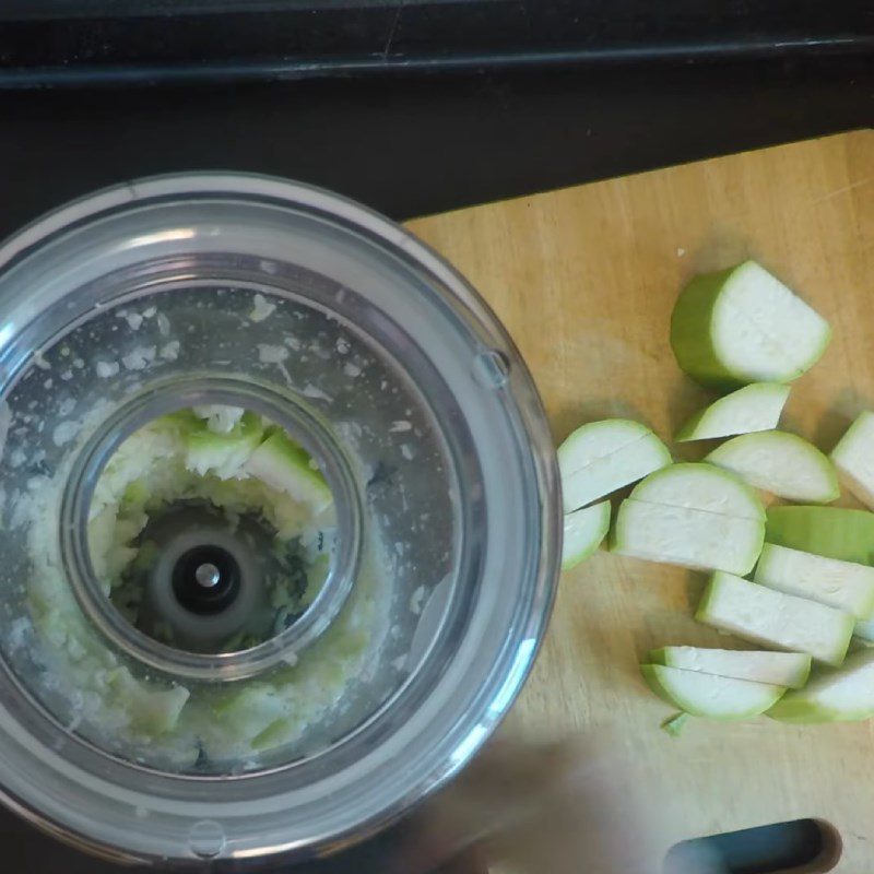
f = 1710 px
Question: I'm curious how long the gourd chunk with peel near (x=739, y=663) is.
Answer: 63mm

